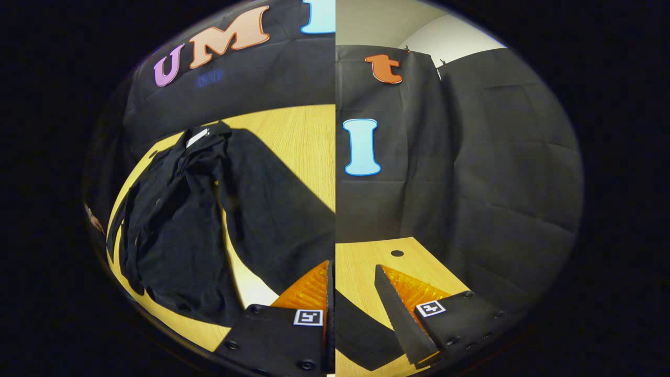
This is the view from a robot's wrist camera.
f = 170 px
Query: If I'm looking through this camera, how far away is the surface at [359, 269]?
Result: Around 531mm.
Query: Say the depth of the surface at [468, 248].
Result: Around 685mm.
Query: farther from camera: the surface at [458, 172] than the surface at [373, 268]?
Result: Yes.
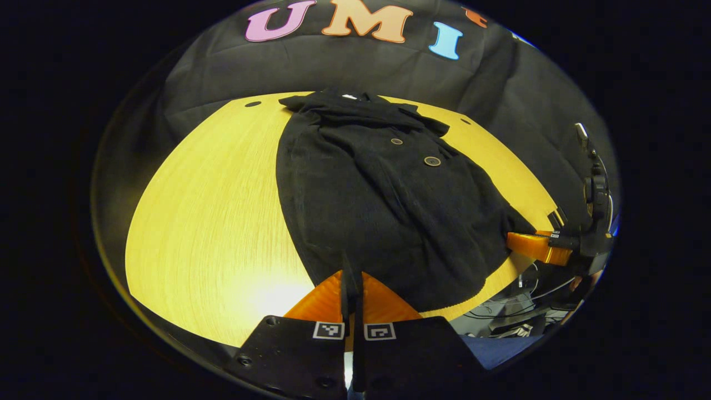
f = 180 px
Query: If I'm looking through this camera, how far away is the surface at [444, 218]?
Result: Around 154mm.
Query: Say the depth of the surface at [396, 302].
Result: Around 92mm.
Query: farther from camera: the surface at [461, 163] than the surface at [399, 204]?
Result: Yes.
